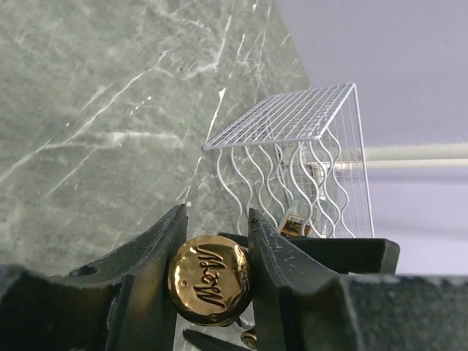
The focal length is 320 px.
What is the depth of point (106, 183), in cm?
28.0
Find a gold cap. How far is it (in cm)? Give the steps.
Position in the image: (210, 292)
Edge pixels: (205, 235), (212, 325)
Size in the image = sqrt((212 - 205)^2 + (325 - 235)^2) = 90 px
Physical size ≈ 2.9 cm
Depth = focal length * physical size / size in the image = 320 * 2.9 / 90 = 10.3 cm
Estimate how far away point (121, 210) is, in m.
0.293
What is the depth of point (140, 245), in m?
0.096
